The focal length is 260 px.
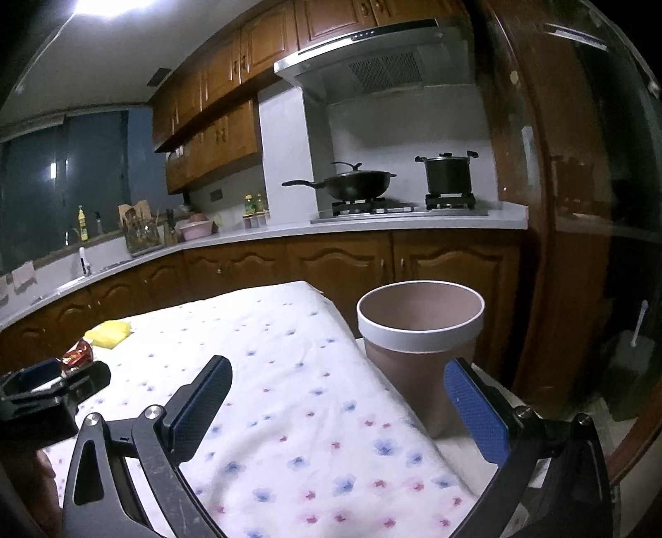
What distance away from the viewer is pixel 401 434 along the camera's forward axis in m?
0.18

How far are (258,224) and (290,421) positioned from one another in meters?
1.49

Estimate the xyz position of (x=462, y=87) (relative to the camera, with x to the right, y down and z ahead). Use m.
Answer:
(0.678, -1.050, 0.930)

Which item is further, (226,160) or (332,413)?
(226,160)

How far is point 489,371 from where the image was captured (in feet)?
2.72

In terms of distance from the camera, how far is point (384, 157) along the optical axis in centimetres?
127.2

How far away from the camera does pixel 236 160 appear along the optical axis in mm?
1404

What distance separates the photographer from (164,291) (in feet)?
4.37

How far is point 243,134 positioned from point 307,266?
0.97 metres

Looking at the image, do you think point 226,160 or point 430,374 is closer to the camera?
point 430,374

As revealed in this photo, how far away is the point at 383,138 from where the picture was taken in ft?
4.04

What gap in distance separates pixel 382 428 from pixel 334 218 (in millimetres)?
920

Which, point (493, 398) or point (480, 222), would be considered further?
point (480, 222)

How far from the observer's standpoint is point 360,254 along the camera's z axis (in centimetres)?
92.5

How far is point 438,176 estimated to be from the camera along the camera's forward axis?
92.5 cm

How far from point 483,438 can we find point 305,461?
0.15 m

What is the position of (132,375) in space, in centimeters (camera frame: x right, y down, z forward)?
(-32.0, 14.3, 28.6)

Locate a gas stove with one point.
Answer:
(397,207)
